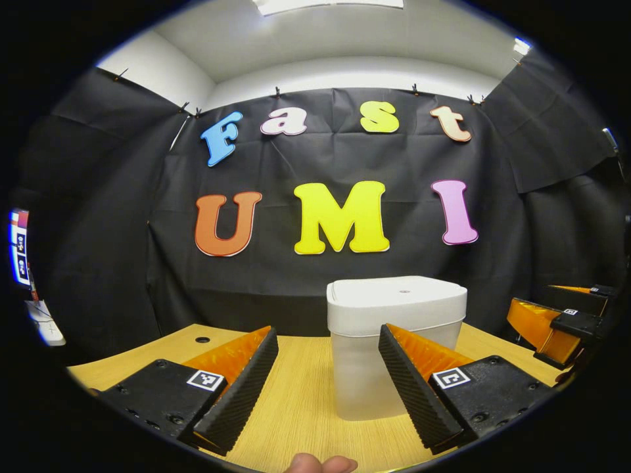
**Question:** depth from camera for the surface at (336, 225)
**Answer:** 70.9 centimetres

**Question:** When you look at this picture and think about how far things are from the camera, which would you say is nearer, the surface at (228, 194) or the surface at (453, 346)?
**Answer:** The surface at (453, 346)

**Question:** Checking: how far is the surface at (316, 390) from my camera right now?
**Answer:** 31.7 centimetres

**Question:** How far into the scene is the bin at pixel (365, 364), counting from the camera?
**Answer:** 19.6 centimetres

**Question:** Does the gap between the lens and the surface at (338, 85) exceed 130 centimetres?
**Answer:** No

**Question:** Which is more close to camera, the surface at (376, 354) or the surface at (419, 168)?
**Answer:** The surface at (376, 354)

**Question:** Find the distance between the bin at pixel (365, 364) and the surface at (338, 85).
**Answer:** 129.7 centimetres

